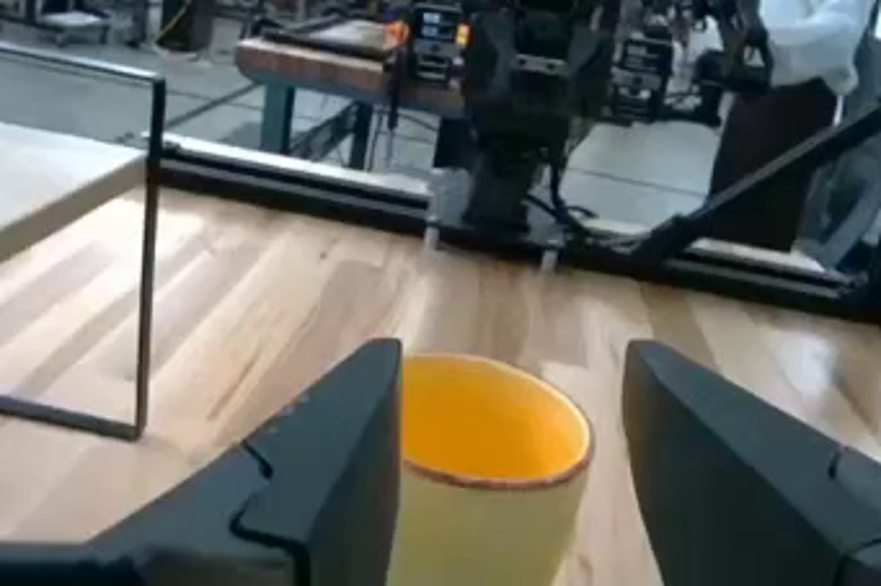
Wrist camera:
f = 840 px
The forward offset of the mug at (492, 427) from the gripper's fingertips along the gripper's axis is 18.1 centimeters.
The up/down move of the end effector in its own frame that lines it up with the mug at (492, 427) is 12.3 centimeters down.
